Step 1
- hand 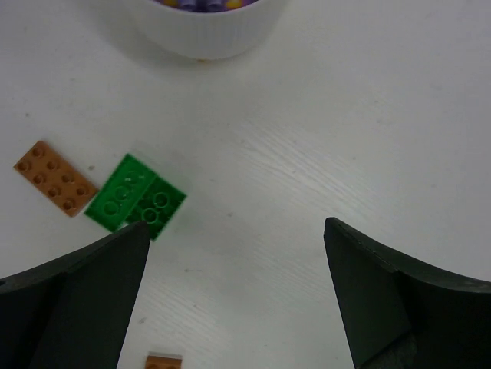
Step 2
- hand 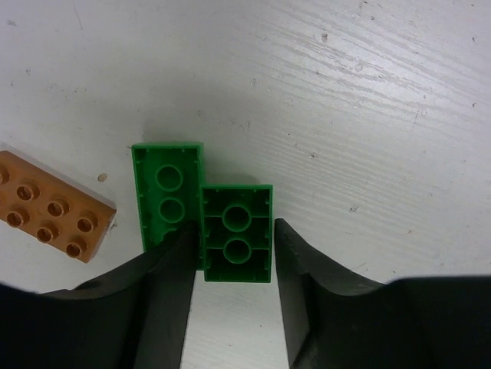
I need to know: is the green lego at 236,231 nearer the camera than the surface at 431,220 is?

Yes.

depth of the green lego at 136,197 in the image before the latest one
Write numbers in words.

Two hundred fifty-eight millimetres.

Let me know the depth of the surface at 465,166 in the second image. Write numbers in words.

One hundred forty-five millimetres.

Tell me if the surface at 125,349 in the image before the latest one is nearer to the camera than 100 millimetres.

No.

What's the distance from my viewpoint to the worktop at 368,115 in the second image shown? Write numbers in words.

One hundred forty millimetres.

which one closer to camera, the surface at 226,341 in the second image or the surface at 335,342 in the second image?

The surface at 335,342 in the second image.

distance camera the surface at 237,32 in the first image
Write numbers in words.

Two hundred eleven millimetres.

